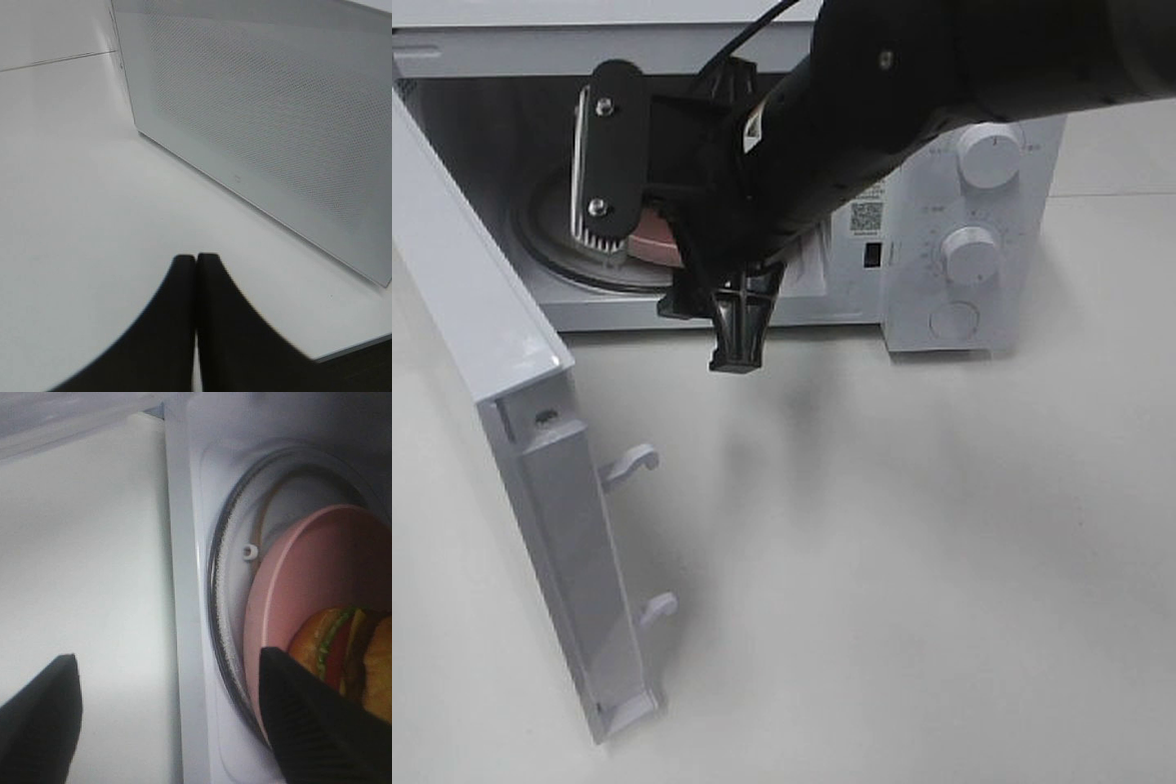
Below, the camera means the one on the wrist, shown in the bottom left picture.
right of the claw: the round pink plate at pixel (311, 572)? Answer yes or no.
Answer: yes
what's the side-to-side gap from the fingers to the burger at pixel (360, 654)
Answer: right 10.6 cm
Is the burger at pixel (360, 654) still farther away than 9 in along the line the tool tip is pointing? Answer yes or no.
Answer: no
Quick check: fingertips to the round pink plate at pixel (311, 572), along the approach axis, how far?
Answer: approx. 21.0 cm
